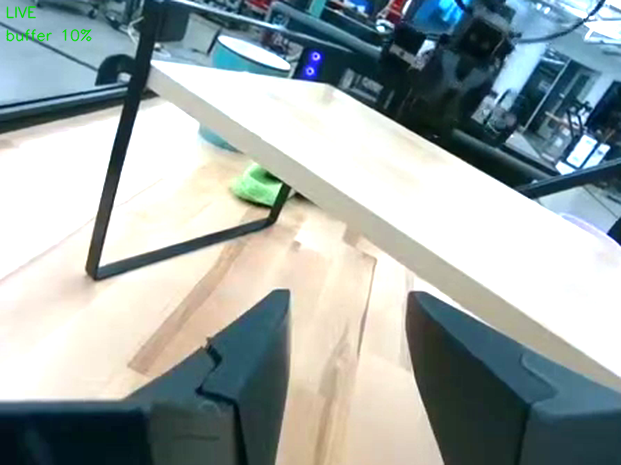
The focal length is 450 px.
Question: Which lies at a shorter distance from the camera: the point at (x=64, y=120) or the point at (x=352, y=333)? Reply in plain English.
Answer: The point at (x=352, y=333), I think.

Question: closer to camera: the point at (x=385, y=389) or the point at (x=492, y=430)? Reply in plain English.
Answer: That would be the point at (x=492, y=430).

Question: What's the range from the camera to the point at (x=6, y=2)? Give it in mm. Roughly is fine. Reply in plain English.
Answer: I'd estimate 2619 mm.

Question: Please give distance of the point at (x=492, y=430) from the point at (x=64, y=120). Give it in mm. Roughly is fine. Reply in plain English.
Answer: My estimate is 545 mm.

